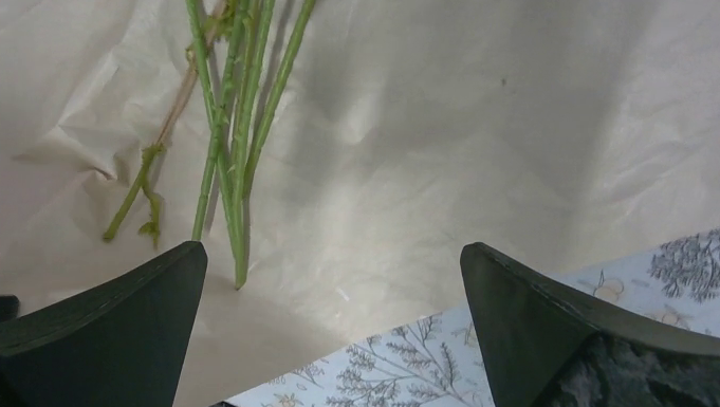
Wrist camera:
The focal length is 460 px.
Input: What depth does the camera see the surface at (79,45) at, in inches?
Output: ~9.9 in
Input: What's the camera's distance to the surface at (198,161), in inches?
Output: ~10.1 in
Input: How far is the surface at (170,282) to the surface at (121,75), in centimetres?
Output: ~18.6 cm
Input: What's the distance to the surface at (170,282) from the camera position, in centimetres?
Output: ~11.7 cm
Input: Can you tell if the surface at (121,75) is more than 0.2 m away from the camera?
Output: Yes
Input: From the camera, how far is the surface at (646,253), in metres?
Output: ~0.219 m
